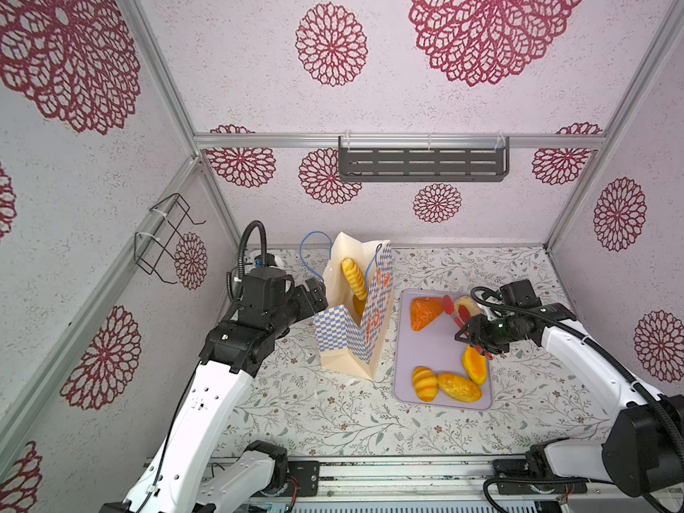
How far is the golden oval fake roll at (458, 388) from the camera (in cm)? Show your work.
Opposite edges: (437, 379), (480, 398)
True size ≈ 11.7 cm
Size in the image = sqrt((480 - 437)^2 + (398 - 379)^2) = 47 px
Focal length ≈ 330 px
Distance = focal length * true size / size in the image = 330 * 11.7 / 47 = 82.1 cm
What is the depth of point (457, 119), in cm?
92.5
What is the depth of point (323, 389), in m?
0.894
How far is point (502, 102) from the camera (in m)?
0.886
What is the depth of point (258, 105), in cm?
88.9
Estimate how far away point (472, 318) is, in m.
0.771
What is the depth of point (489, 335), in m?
0.739
